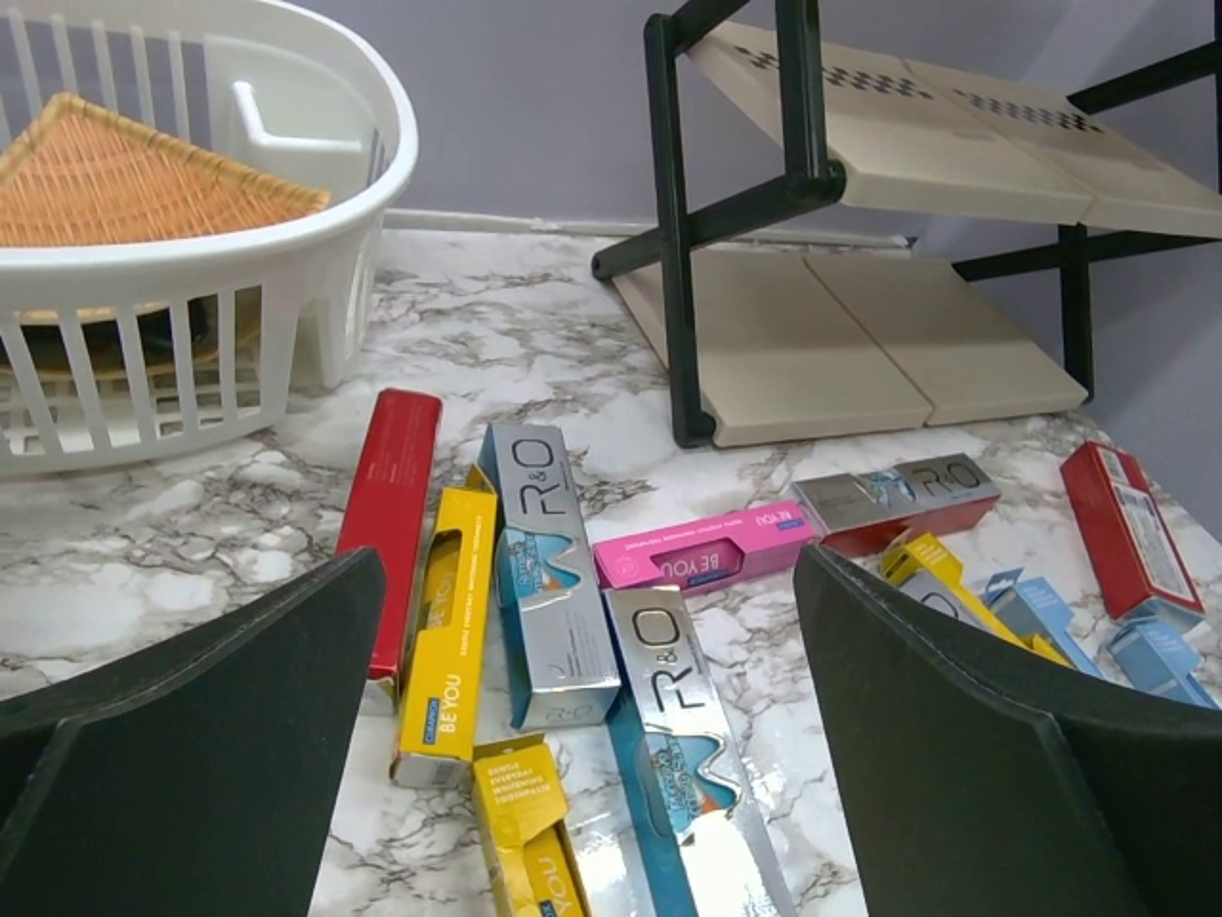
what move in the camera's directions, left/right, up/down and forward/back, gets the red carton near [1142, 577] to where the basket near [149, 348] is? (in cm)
64.2 centimetres left, 14.5 centimetres up, 19.4 centimetres back

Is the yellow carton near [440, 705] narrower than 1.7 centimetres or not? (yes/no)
No

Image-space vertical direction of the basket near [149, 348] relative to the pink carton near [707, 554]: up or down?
Up

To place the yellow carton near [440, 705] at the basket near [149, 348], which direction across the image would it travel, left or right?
Left

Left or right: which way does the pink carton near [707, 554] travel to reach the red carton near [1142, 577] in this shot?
Right

